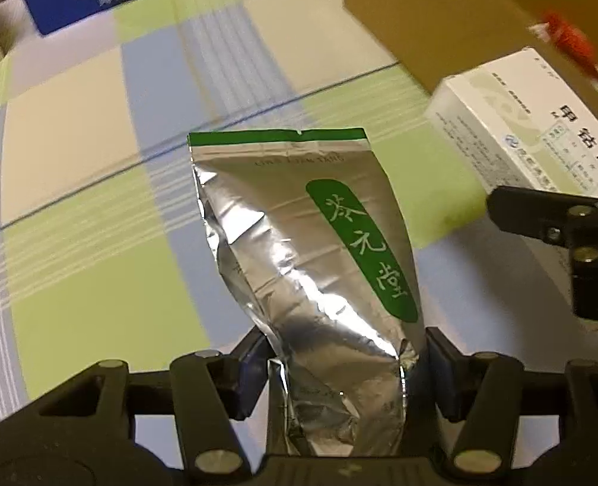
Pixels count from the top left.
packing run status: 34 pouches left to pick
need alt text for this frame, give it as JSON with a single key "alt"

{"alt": "A black gripper around a silver foil pouch with a green label, above a checked cloth with a white box to the right"}

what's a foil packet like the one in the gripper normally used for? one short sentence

It keeps the product sealed inside it fresh and dry.

How long would a straight line from the silver foil tea pouch at 305,253 to the spot at 474,121 be in cm?

8.6 cm

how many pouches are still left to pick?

34 pouches

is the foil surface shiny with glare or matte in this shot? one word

Shiny

